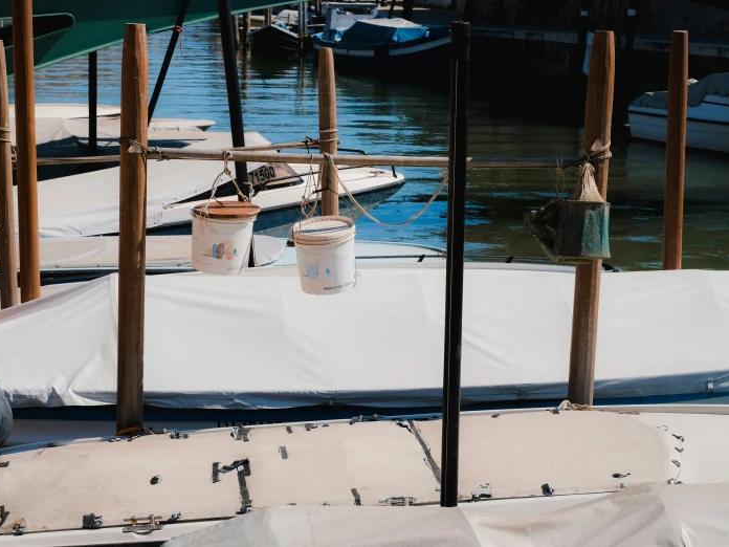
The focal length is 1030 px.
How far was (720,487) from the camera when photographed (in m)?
2.94

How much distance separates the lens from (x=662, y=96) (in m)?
20.3

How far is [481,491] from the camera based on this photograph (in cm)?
405

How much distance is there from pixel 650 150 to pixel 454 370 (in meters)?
18.0

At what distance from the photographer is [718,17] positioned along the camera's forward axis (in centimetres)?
2772

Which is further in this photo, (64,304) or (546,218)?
(64,304)

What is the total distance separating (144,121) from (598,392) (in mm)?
2575

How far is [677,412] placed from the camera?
4881 mm

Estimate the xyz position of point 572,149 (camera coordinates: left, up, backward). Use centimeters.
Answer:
(-425, 254, -2105)

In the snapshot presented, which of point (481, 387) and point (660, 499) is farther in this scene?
point (481, 387)

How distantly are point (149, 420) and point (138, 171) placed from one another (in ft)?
4.43

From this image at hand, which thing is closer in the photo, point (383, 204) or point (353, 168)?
point (353, 168)

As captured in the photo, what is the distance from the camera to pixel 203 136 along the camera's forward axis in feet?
44.3

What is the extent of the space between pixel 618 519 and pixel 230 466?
6.19 feet

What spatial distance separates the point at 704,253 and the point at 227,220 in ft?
33.9

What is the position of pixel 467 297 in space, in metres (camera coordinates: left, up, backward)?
(-0.57, -0.13, -5.66)

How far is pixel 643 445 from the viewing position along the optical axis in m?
4.36

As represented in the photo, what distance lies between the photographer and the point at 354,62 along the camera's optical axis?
36124 mm

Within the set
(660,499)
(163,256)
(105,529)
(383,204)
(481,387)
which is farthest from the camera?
(383,204)

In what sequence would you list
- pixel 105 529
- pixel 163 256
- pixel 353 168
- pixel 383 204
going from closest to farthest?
1. pixel 105 529
2. pixel 163 256
3. pixel 353 168
4. pixel 383 204

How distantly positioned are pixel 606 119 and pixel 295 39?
123 ft

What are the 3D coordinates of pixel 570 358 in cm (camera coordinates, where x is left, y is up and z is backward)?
(-94, -39, -472)

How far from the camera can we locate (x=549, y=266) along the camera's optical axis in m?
7.57
